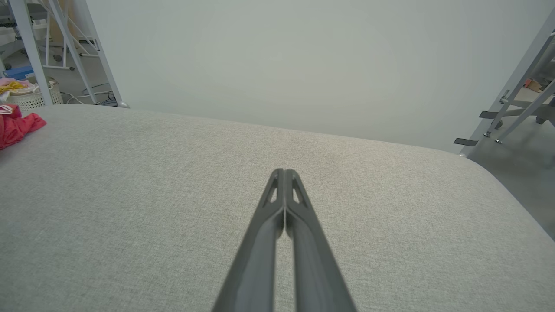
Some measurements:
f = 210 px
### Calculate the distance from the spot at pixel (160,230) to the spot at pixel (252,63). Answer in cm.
around 50.6 centimetres

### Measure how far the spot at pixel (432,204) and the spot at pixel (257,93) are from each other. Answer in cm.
around 52.2 centimetres

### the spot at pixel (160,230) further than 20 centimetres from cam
yes

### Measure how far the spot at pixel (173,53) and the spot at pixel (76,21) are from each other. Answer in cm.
around 269.7 centimetres

